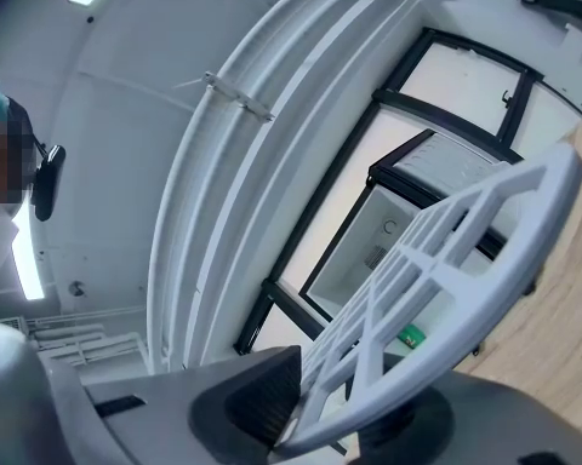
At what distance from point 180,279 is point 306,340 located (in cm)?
102.2

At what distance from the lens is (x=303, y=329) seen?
1238 mm

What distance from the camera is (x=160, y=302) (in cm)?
106.9

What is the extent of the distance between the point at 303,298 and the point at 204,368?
0.493 meters

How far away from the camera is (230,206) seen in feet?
3.885

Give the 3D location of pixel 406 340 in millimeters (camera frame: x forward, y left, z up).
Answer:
(450, -368, -347)

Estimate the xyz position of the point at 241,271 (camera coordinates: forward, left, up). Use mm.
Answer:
(1292, 356, -275)

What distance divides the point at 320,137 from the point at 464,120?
878mm

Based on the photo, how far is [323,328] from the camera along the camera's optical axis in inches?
46.58

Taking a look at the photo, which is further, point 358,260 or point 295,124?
point 295,124

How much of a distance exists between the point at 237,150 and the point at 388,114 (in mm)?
1011

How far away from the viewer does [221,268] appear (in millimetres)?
1392

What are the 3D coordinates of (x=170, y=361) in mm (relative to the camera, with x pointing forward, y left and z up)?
(1391, 1228, -1180)

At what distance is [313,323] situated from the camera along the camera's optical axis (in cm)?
120.0

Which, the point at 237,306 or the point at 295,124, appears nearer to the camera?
the point at 295,124

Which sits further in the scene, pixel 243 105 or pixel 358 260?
pixel 243 105

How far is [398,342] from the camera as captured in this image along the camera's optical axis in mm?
460

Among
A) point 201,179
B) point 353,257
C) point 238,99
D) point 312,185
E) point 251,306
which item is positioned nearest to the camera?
point 353,257

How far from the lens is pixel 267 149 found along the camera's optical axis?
1.125 m

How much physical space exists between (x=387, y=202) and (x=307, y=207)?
0.837 meters

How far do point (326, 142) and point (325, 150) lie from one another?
5.8 centimetres

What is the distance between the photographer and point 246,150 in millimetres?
997

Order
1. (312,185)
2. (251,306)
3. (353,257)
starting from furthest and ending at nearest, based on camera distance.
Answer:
(251,306), (312,185), (353,257)
